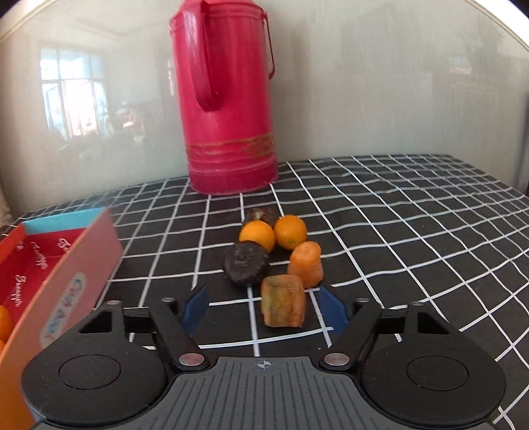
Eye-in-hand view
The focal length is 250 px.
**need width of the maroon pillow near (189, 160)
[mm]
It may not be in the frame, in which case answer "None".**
None

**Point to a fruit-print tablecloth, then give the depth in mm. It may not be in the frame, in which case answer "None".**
None

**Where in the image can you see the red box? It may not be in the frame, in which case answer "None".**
(56, 287)

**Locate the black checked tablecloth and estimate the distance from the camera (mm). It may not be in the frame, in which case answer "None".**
(396, 211), 269 millimetres

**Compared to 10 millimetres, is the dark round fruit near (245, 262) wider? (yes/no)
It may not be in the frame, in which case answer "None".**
Yes.

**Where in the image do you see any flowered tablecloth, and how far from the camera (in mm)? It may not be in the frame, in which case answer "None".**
None

